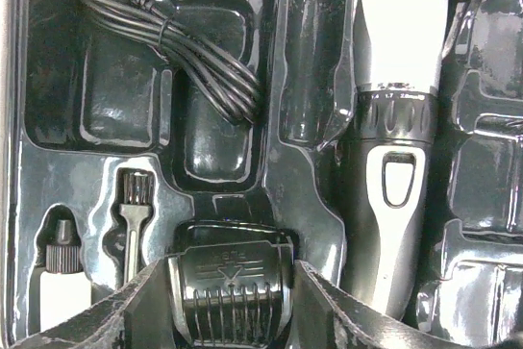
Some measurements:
Ranking the objects by how close they appear to the image's bottom edge, closest first, does the black comb guard at 233,286 rank above the tiny brush at 134,218?
(a) yes
(b) no
a
As the camera sees it, on which side, left or right, is the black comb guard at 233,286 free to be touched without a sideways swipe also catching the tiny brush at 134,218?
(a) right
(b) left
a
In a horizontally flipped copy of this photo, which side of the tiny brush at 134,218 would the black comb guard at 233,286 be on: left or right?
(a) left
(b) right
a
A horizontal line sweeps up the photo from the bottom edge. Which of the tiny brush at 134,218 or the black comb guard at 233,286 does it touch first?
(a) the black comb guard
(b) the tiny brush
a
